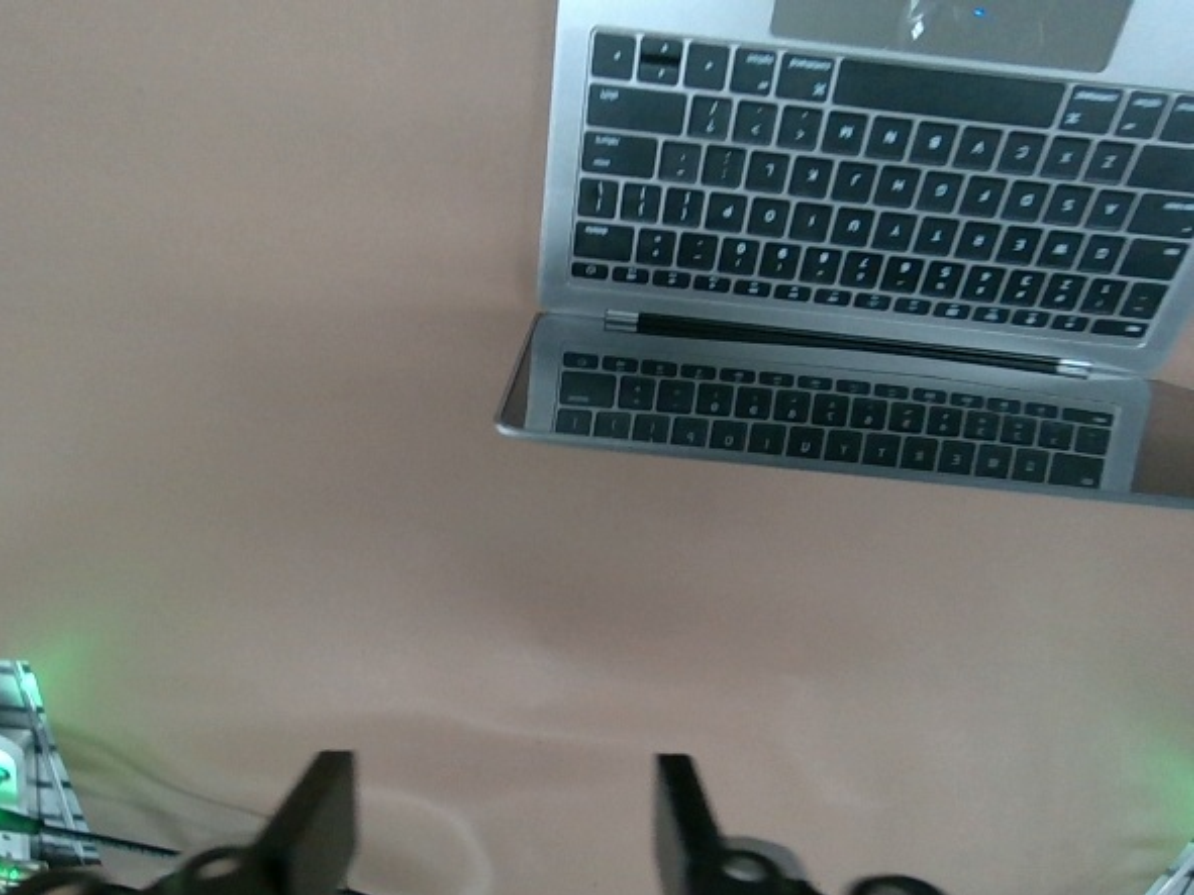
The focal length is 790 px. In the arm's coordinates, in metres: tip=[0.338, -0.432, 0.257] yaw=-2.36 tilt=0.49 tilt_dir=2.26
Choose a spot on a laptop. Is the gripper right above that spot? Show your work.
Laptop: at (863, 237)
Going straight down, the gripper lands at: (546, 397)
Error right in the picture: about 0.139 m
Error up in the picture: about 0.045 m
Picture right, in the arm's axes = (cos(yaw), sin(yaw)) = (cos(-2.36), sin(-2.36)) = (-0.710, -0.704)
Picture up, in the arm's axes = (-sin(yaw), cos(yaw)) = (0.704, -0.710)
Move = error right * picture right + error up * picture up = 0.139 * (-0.710, -0.704) + 0.045 * (0.704, -0.710) = (-0.067, -0.130) m
Goal = tip + move = (0.338, -0.432) + (-0.067, -0.130) = (0.271, -0.562) m
Distance to move = sqrt((-0.067)^2 + (-0.130)^2) = 0.146 m
Lined up (within 0.02 m)? 0.146 >= 0.02, so no
